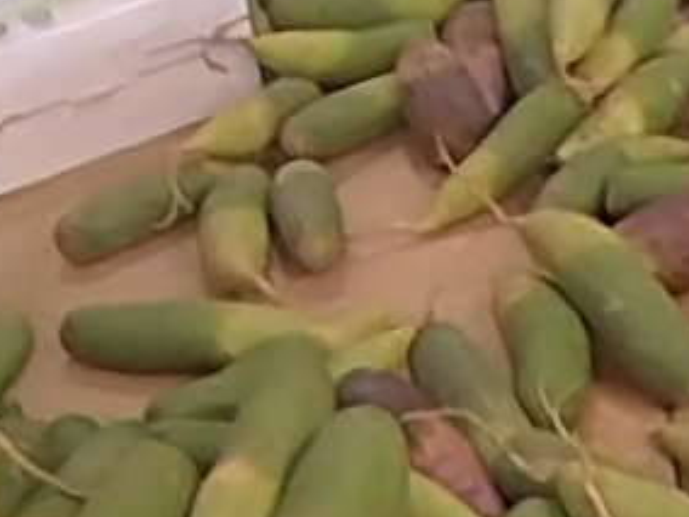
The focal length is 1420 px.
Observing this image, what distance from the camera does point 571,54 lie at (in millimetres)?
1315

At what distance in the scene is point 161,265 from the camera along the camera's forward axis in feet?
4.067

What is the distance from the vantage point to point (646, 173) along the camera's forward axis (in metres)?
1.222

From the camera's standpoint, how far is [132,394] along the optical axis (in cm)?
109.1

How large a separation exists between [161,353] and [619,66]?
542mm

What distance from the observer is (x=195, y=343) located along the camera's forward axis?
1074 millimetres

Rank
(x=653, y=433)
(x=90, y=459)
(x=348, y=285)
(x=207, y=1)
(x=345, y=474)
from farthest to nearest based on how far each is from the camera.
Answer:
(x=207, y=1), (x=348, y=285), (x=653, y=433), (x=90, y=459), (x=345, y=474)

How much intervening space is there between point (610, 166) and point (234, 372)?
0.409m

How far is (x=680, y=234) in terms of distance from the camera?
110.6 cm

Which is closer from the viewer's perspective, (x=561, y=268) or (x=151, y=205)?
(x=561, y=268)

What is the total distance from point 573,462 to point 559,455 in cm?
1.8

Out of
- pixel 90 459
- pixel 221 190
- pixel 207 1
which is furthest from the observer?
pixel 207 1

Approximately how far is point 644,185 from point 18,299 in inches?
21.36

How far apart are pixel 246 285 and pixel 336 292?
0.242 feet

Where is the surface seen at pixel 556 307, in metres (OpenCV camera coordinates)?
(0.160, 0.037, 1.073)

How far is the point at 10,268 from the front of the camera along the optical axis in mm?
1268

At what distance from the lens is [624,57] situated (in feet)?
4.493

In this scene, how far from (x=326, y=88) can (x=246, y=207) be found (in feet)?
0.991

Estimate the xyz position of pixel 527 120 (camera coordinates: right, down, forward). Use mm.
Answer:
(167, -126, 1308)

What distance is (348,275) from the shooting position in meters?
1.183

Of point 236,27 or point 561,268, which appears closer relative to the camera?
point 561,268

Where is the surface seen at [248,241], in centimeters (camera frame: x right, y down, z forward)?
(-7.9, -1.4, 118.4)

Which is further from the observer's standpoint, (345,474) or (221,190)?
(221,190)
